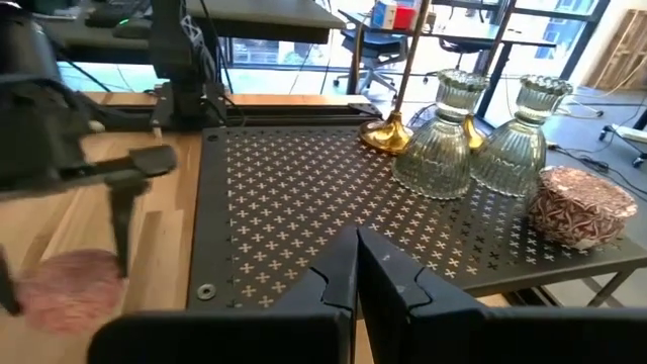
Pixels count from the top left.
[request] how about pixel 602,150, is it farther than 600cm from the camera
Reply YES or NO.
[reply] NO
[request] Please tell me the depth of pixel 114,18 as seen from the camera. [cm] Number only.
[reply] 84.3
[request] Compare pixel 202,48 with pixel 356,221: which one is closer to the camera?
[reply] pixel 356,221
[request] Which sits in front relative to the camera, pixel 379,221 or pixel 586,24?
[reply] pixel 379,221
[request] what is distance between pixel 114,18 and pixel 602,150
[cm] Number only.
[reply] 365.7
